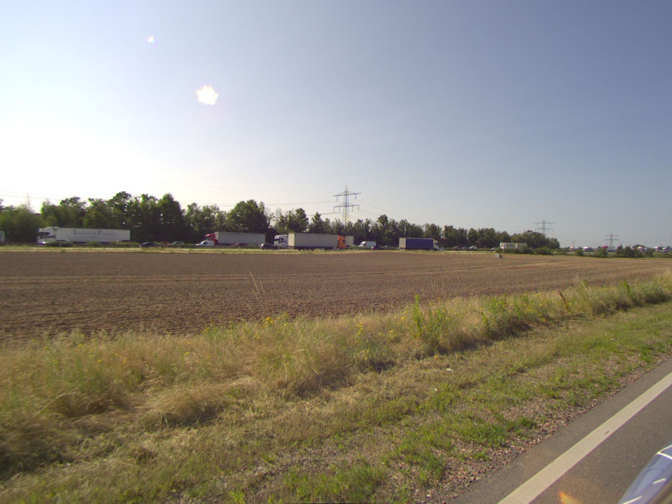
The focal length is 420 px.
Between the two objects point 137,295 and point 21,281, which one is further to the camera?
point 21,281

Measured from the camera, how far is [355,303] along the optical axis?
48.7ft

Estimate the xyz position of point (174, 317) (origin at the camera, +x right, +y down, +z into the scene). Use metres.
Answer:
(-4.03, 1.58, 10.42)

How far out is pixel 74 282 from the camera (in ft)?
65.4

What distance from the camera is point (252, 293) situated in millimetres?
16795

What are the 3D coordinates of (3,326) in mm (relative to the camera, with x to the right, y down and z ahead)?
(-6877, 1490, 8648)

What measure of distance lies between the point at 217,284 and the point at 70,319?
1095 centimetres

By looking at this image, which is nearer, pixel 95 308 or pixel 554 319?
pixel 554 319

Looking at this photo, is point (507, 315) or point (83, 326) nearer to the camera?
point (507, 315)

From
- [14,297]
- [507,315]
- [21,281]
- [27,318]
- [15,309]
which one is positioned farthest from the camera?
[21,281]

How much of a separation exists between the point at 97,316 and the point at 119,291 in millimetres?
6095

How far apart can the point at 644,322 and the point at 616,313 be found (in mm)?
1699

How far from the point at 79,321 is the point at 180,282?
1150 centimetres

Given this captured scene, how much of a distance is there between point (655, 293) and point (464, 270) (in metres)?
26.4

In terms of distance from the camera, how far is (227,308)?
1221cm

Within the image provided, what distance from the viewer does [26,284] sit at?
1863cm

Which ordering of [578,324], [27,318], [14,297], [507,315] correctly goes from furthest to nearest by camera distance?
[14,297] > [27,318] > [578,324] > [507,315]

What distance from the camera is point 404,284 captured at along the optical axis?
23.9 meters

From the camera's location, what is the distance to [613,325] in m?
8.89

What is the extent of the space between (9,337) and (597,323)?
38.8 feet

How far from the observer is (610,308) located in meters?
11.0

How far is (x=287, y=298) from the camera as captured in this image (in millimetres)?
15332

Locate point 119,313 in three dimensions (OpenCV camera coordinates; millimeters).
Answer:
(-5541, 1505, 10671)
